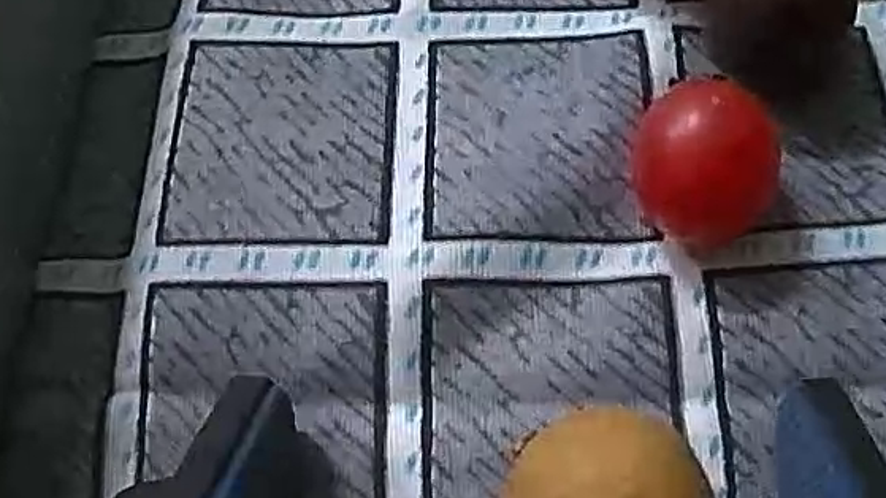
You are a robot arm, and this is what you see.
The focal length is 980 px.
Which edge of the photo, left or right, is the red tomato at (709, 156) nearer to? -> right
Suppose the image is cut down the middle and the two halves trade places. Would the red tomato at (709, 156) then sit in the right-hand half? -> no
